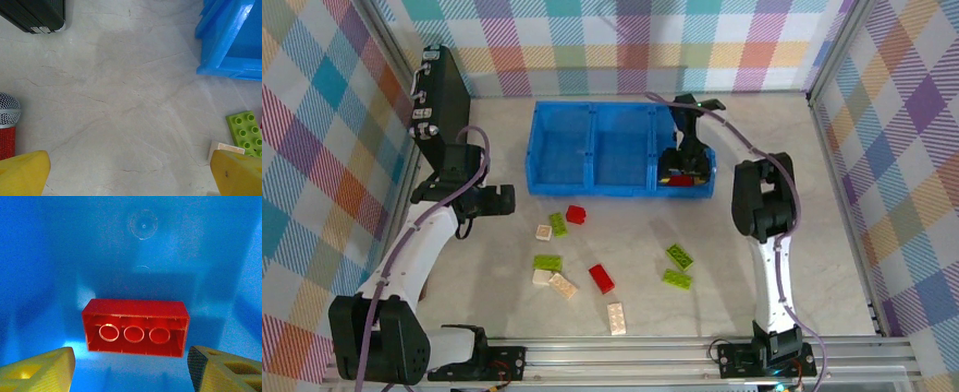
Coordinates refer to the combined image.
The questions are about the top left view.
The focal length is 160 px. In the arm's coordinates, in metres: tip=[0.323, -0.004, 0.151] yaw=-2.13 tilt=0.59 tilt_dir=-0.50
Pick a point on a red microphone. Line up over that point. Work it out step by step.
Red microphone: pixel (8, 122)
Going straight down, the gripper lands at: (133, 136)
Error right in the picture ~ -0.162 m
Error up in the picture ~ 0.021 m
Picture right, in the arm's axes = (cos(yaw), sin(yaw)) = (cos(-2.13), sin(-2.13)) = (-0.531, -0.848)
Picture up, in the arm's axes = (-sin(yaw), cos(yaw)) = (0.848, -0.531)
Move = error right * picture right + error up * picture up = -0.162 * (-0.531, -0.848) + 0.021 * (0.848, -0.531) = (0.104, 0.126) m
New position = tip + move = (0.323, -0.004) + (0.104, 0.126) = (0.427, 0.122) m
Length of the move = sqrt(0.104**2 + 0.126**2) = 0.163 m
Lined up before moving (within 0.02 m)? 0.163 >= 0.02, so no
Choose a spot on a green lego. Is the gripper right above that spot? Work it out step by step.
Green lego: pixel (247, 132)
Going straight down, the gripper lands at: (133, 136)
Error right in the picture ~ 0.147 m
Error up in the picture ~ 0.005 m
Picture right, in the arm's axes = (cos(yaw), sin(yaw)) = (cos(-2.13), sin(-2.13)) = (-0.531, -0.848)
Picture up, in the arm's axes = (-sin(yaw), cos(yaw)) = (0.848, -0.531)
Move = error right * picture right + error up * picture up = 0.147 * (-0.531, -0.848) + 0.005 * (0.848, -0.531) = (-0.074, -0.127) m
New position = tip + move = (0.323, -0.004) + (-0.074, -0.127) = (0.249, -0.131) m
Length of the move = sqrt((-0.074)**2 + (-0.127)**2) = 0.147 m
Lined up (within 0.02 m)? 0.147 >= 0.02, so no
